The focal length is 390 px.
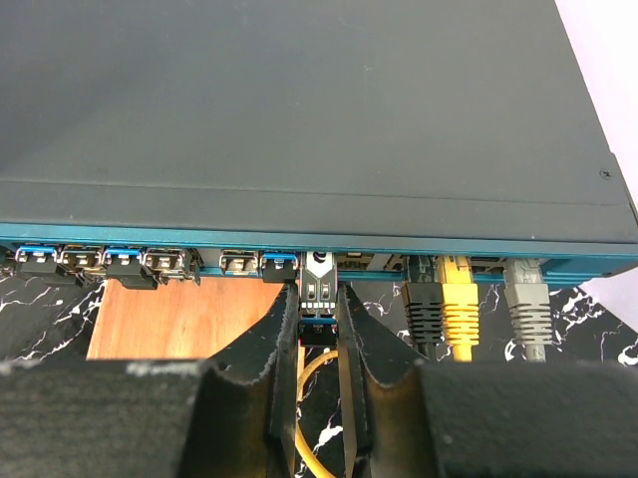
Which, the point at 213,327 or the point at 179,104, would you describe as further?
the point at 213,327

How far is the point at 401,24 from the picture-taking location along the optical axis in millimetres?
182

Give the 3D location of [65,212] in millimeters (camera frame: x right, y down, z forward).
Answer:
(-88, -10, 131)

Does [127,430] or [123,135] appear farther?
[123,135]

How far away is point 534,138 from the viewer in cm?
16.1

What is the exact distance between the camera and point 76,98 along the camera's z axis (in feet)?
0.494

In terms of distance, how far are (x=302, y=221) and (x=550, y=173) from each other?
10.1 centimetres

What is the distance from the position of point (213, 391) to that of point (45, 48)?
0.603 ft

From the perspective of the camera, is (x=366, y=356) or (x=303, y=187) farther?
(x=303, y=187)

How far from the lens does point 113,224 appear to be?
0.431ft

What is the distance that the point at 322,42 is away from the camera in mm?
173

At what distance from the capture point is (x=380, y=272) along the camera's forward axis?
171 millimetres

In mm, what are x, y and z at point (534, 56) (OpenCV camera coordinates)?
(99, -88, 181)

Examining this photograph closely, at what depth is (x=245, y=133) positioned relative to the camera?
150mm

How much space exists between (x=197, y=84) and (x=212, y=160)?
38 millimetres

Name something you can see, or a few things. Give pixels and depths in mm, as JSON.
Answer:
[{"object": "silver plug", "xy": [319, 271], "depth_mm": 138}]

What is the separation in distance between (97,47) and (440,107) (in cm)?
14.6

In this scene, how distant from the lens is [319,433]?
40.3 cm
